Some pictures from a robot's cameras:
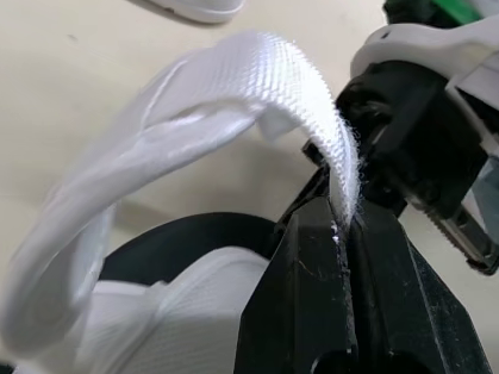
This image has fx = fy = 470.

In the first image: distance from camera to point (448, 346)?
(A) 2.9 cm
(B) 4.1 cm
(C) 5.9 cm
(C)
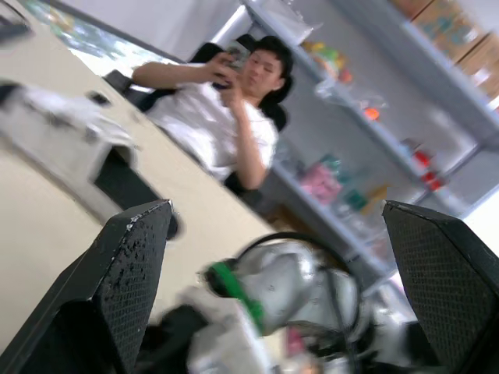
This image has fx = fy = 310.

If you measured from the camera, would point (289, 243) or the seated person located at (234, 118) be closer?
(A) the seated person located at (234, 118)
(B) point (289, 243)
(B)
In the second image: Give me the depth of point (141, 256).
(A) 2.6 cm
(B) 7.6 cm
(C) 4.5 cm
(B)
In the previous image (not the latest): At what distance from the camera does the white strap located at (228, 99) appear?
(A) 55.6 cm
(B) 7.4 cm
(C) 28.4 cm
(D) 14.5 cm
(B)
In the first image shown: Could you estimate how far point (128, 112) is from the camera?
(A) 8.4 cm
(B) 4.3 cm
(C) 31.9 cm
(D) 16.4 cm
(A)
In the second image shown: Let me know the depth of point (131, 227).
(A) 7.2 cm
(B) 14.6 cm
(A)
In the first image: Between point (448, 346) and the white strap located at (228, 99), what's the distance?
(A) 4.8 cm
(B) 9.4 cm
(A)
